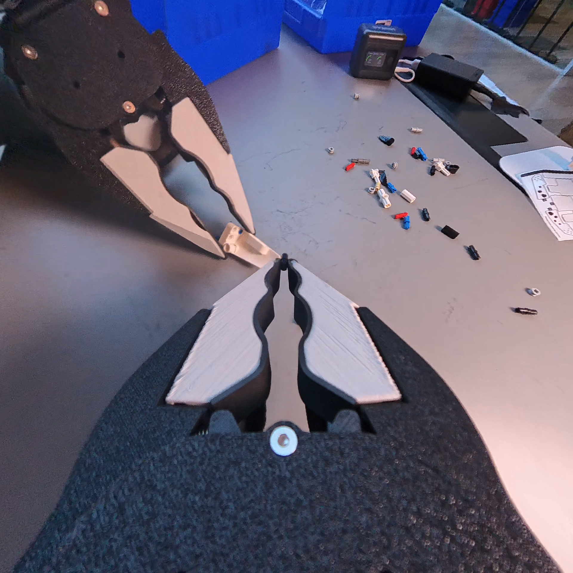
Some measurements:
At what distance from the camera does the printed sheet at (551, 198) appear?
Maybe 0.293m.

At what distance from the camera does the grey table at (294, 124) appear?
Maybe 0.339m.

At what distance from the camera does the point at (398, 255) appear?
Maybe 0.239m.

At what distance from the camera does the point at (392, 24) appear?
Maybe 0.480m.

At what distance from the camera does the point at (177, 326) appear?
Maybe 0.184m.

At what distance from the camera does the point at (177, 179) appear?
Maybe 0.263m.

